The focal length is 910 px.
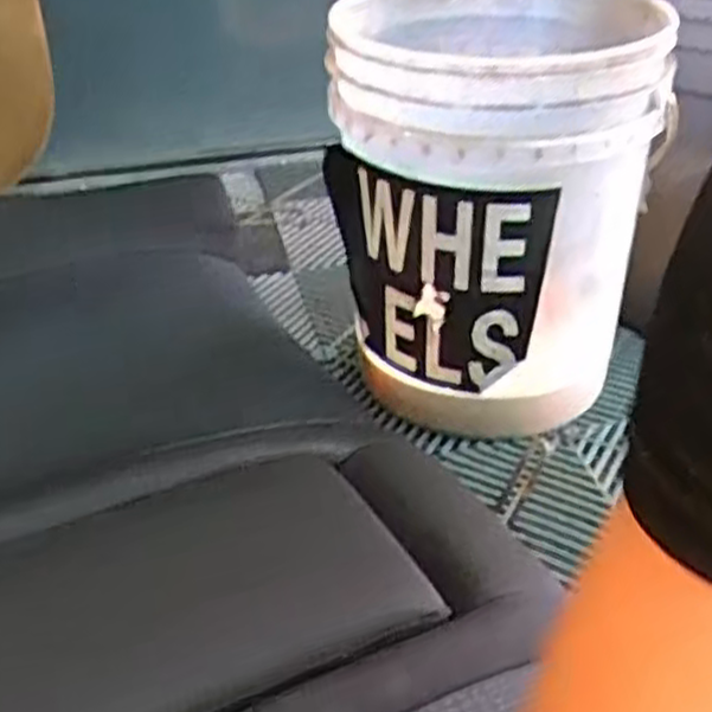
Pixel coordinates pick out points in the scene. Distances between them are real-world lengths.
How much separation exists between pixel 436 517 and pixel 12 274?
48.6 cm

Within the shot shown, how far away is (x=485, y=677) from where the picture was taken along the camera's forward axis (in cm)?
52.9

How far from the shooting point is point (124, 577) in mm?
572

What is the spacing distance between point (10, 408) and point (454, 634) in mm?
562

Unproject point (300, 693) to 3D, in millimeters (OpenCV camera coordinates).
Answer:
(-31, 187, 507)

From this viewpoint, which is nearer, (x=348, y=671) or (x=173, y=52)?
(x=348, y=671)

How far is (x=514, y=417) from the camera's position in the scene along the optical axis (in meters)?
0.844

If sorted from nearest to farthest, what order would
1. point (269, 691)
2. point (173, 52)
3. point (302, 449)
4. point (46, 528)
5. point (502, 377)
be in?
1. point (269, 691)
2. point (46, 528)
3. point (302, 449)
4. point (502, 377)
5. point (173, 52)

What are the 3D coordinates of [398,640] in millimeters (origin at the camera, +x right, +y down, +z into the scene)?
(26, 170, 545)

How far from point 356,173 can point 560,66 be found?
0.690 feet

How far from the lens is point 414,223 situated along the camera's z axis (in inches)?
29.07

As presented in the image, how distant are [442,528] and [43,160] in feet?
2.738

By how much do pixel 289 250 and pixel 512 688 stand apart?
2.333ft

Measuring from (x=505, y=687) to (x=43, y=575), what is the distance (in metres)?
0.291

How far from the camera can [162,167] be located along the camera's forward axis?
53.51 inches

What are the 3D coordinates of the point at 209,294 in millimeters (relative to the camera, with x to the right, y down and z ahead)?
(-164, -69, 1016)

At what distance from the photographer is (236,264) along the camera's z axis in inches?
42.00

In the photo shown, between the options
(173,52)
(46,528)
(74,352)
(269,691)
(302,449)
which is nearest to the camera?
(269,691)

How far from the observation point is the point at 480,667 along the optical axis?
0.532m

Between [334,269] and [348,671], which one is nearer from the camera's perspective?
[348,671]

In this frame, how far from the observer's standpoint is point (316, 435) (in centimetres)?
72.5

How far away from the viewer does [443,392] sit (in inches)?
32.86
